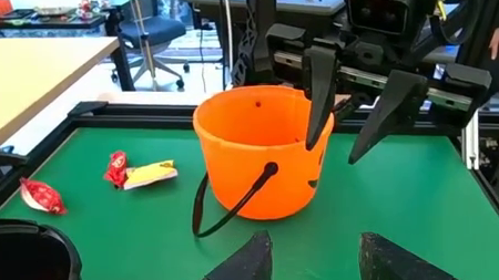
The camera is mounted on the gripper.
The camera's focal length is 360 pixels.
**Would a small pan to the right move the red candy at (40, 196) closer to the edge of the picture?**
Yes

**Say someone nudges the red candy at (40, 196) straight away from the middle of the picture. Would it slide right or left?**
Left

